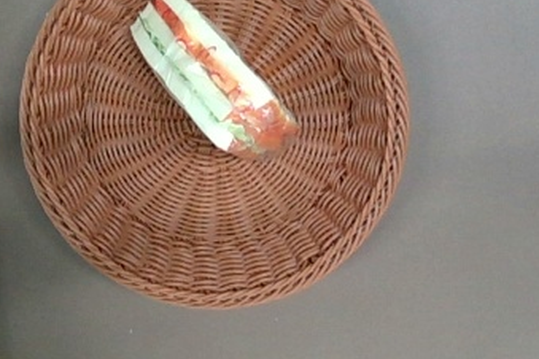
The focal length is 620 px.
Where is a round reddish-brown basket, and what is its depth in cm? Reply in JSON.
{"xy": [199, 227], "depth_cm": 53.0}
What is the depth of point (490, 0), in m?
0.492
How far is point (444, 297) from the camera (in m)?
0.557
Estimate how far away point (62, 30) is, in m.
0.453
